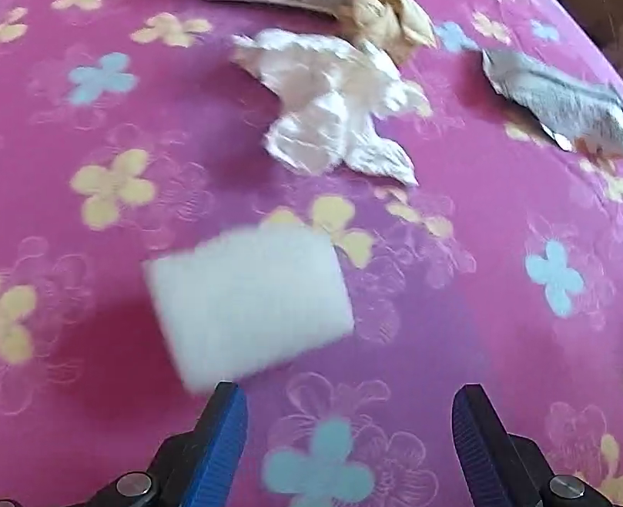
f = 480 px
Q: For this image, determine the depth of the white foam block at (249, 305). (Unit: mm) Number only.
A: 142
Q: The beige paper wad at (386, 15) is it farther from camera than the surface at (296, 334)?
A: Yes.
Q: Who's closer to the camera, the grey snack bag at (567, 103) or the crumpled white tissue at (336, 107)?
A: crumpled white tissue
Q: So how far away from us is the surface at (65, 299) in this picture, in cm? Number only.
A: 15.8
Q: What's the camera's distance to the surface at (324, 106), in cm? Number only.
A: 19.7
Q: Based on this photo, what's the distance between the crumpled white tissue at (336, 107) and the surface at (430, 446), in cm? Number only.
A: 14.3
